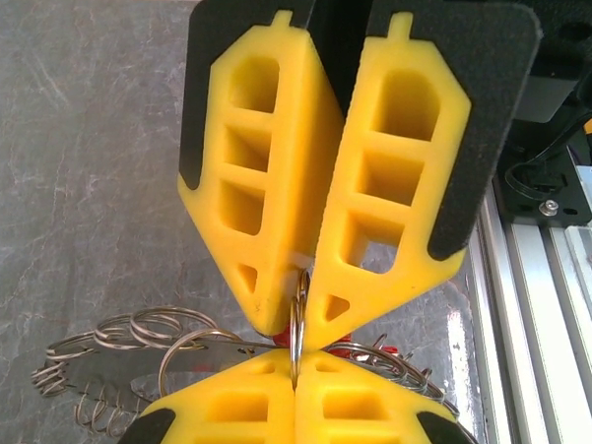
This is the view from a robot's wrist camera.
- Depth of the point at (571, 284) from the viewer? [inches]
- 11.4 in, roughly.
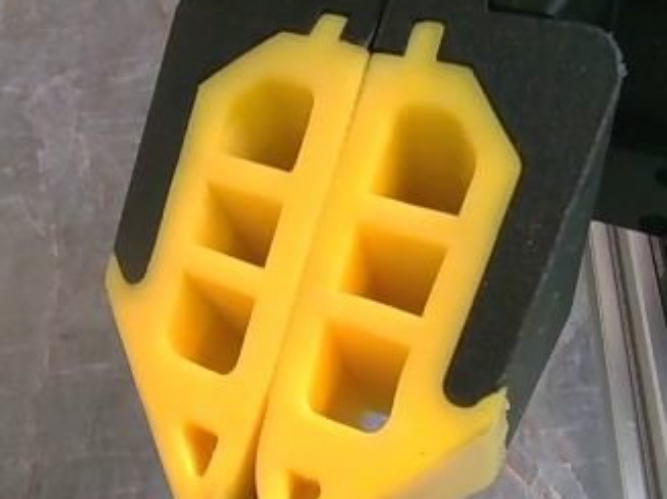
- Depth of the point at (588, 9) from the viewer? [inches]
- 3.5 in, roughly.
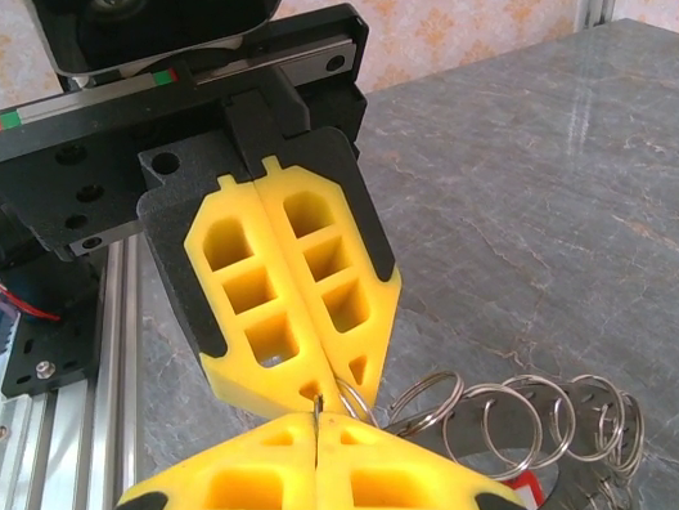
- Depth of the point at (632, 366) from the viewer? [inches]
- 12.1 in, roughly.
